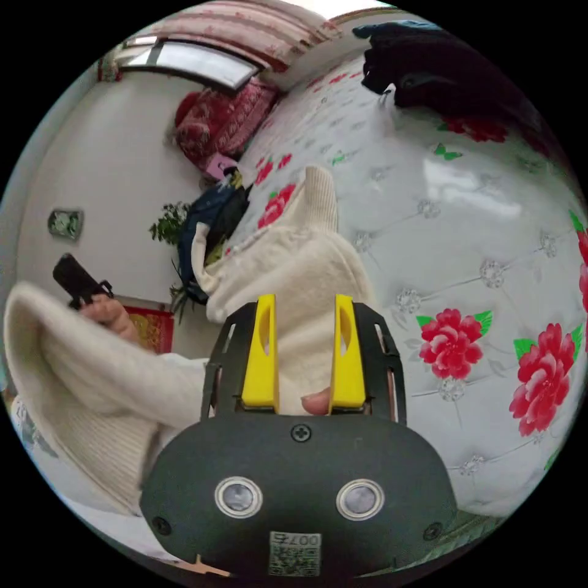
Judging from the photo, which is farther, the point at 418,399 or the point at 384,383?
the point at 418,399

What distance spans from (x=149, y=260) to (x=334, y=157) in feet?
6.114

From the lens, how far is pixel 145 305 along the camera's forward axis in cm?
154.3

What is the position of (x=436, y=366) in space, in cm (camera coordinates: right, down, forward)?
(15.4, 7.1, 14.4)

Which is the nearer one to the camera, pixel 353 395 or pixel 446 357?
pixel 353 395

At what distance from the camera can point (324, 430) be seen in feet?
0.146

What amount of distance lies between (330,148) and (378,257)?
1.145 feet

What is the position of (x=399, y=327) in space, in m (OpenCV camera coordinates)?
(0.125, 0.031, 0.186)

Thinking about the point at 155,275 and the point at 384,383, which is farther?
the point at 155,275

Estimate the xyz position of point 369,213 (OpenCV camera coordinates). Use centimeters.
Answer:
(11.6, -13.9, 23.9)

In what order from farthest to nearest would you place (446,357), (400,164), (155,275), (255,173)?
1. (155,275)
2. (255,173)
3. (400,164)
4. (446,357)

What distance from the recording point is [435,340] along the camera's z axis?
151 mm

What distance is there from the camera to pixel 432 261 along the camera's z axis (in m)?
0.167

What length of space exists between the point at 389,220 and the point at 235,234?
0.595 meters

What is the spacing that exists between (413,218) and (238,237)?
57.4 cm

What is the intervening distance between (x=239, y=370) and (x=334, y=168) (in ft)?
1.368

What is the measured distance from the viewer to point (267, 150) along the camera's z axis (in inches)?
26.55

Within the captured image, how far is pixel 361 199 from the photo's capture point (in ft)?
0.829

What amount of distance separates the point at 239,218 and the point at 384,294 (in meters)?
0.645

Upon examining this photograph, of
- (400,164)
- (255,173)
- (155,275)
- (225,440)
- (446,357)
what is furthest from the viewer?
(155,275)

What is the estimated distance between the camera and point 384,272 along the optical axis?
0.693 ft

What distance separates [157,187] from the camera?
1.113m

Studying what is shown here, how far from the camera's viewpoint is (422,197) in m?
0.179
